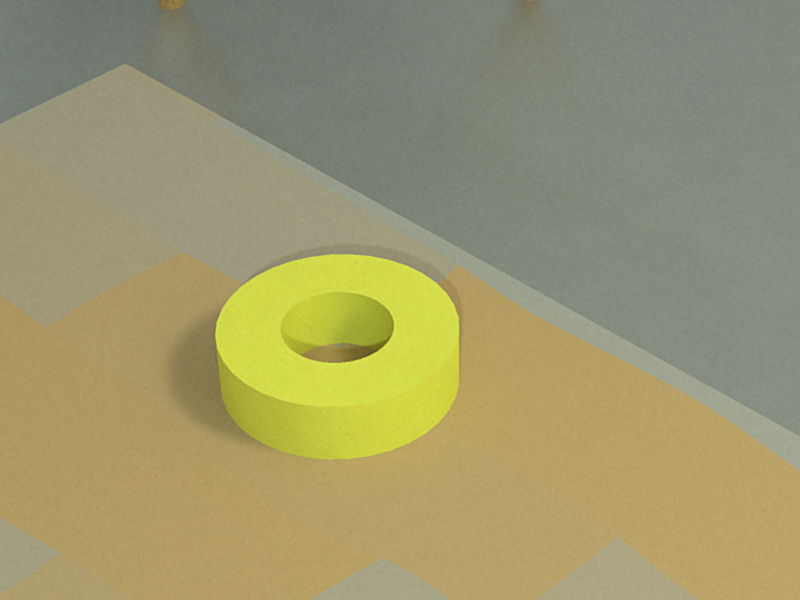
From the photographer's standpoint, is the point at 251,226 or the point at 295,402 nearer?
the point at 295,402

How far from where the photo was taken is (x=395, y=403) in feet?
1.645

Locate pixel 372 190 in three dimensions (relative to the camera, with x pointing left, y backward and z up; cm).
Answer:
(2.5, -169.6, 10.0)

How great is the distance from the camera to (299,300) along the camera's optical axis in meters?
0.533

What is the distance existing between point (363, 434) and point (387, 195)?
119.3cm

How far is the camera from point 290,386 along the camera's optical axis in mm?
503

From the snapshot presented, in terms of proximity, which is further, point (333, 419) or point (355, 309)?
point (355, 309)

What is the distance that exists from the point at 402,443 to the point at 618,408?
0.062m

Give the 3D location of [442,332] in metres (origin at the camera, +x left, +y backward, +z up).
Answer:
(-0.012, -0.521, -0.009)

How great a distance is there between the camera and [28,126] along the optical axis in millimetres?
645

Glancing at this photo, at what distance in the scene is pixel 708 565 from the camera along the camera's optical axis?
18.67 inches

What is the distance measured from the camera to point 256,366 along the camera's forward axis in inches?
20.09

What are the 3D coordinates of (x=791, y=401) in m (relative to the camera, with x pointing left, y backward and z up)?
(-0.306, -1.456, -0.079)

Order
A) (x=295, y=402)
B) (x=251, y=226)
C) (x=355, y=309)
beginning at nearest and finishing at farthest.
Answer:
(x=295, y=402)
(x=355, y=309)
(x=251, y=226)

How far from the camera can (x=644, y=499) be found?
494 millimetres

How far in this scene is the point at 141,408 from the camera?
0.526 m

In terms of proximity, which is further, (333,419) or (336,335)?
(336,335)

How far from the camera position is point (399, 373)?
1.663ft

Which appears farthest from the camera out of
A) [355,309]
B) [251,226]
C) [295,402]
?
[251,226]

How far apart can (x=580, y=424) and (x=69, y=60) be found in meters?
1.453

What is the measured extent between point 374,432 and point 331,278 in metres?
0.057

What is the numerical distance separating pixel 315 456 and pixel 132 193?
0.144 m

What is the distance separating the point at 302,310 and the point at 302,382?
36 mm
